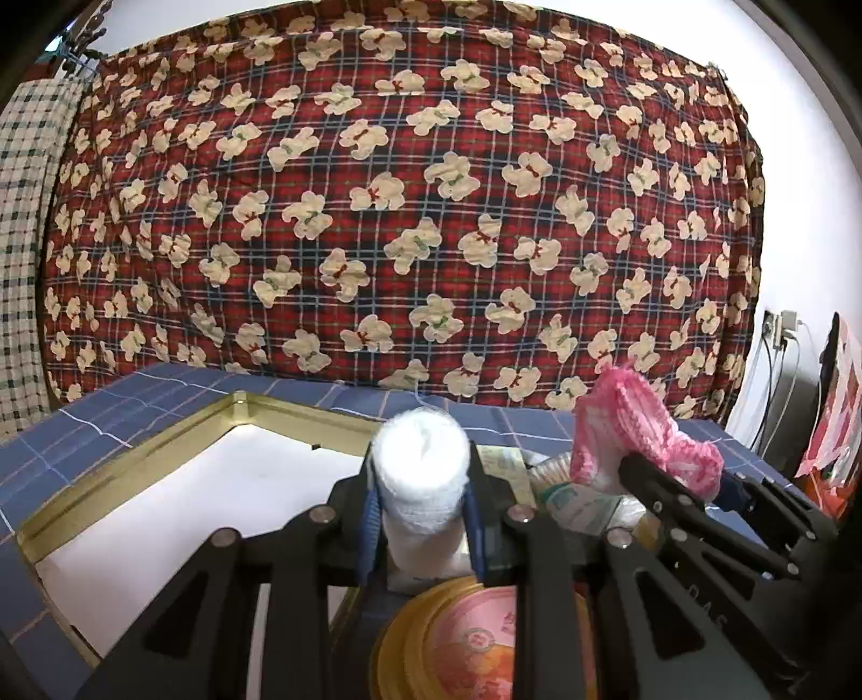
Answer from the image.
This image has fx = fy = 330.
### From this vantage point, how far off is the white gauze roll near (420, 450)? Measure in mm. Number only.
95

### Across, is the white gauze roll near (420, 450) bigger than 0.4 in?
yes

